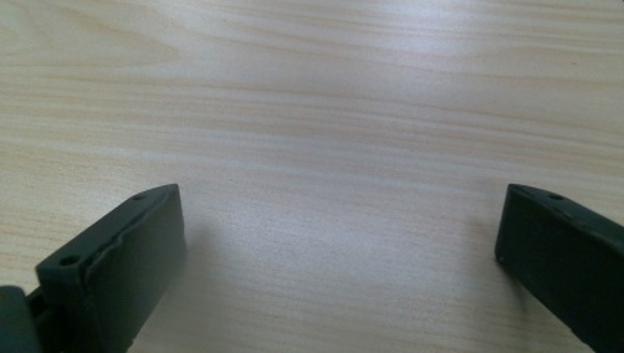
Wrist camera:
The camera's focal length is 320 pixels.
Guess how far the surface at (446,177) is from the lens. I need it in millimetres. roughly 114 mm
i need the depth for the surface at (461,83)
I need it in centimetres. roughly 13.2 cm
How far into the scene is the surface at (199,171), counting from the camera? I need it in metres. roughly 0.114 m
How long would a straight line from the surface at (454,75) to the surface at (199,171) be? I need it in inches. roughly 4.3 in
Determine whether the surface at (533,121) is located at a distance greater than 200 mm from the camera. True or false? false
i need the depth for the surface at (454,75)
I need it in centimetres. roughly 13.3 cm
